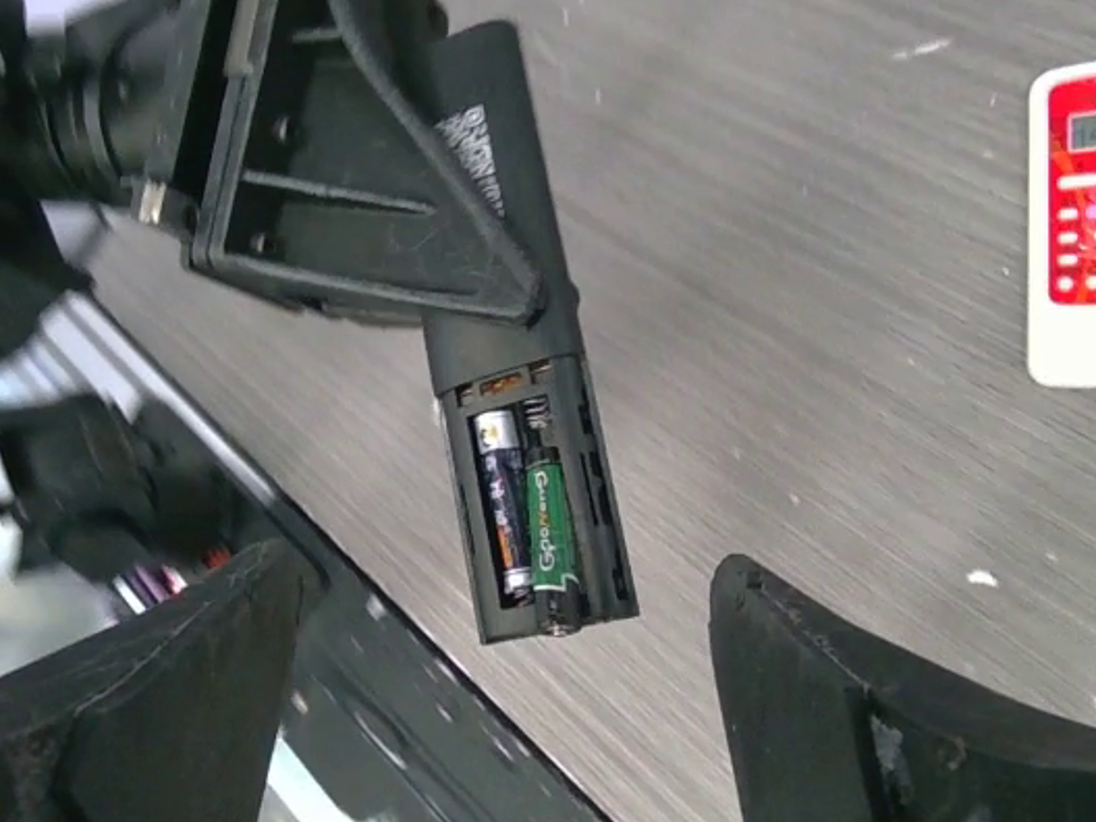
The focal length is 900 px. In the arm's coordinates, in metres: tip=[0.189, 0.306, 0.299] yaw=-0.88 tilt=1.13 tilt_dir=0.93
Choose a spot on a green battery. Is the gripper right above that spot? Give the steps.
Green battery: pixel (549, 517)
Going straight down, the gripper lands at: (621, 591)
Offset right in the picture: about -0.015 m
Offset up in the picture: about 0.016 m
Picture right, in the arm's axes = (cos(yaw), sin(yaw)) = (cos(-0.88), sin(-0.88)) = (0.637, -0.771)
Picture up, in the arm's axes = (-sin(yaw), cos(yaw)) = (0.771, 0.637)
Move = offset right * picture right + offset up * picture up = -0.015 * (0.637, -0.771) + 0.016 * (0.771, 0.637) = (0.003, 0.022) m
Goal = tip + move = (0.189, 0.306) + (0.003, 0.022) = (0.192, 0.328) m
Length of the move = sqrt(0.003^2 + 0.022^2) = 0.022 m
Lined up (within 0.02 m)? 0.022 >= 0.02, so no
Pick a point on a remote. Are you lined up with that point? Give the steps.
Remote: pixel (501, 218)
Going straight down, the gripper lands at: (621, 591)
Offset right in the picture: about -0.019 m
Offset up in the picture: about 0.084 m
Picture right, in the arm's axes = (cos(yaw), sin(yaw)) = (cos(-0.88), sin(-0.88)) = (0.637, -0.771)
Picture up, in the arm's axes = (-sin(yaw), cos(yaw)) = (0.771, 0.637)
Move = offset right * picture right + offset up * picture up = -0.019 * (0.637, -0.771) + 0.084 * (0.771, 0.637) = (0.053, 0.068) m
Goal = tip + move = (0.189, 0.306) + (0.053, 0.068) = (0.242, 0.374) m
Length of the move = sqrt(0.053^2 + 0.068^2) = 0.086 m
Lined up (within 0.02 m)? 0.086 >= 0.02, so no
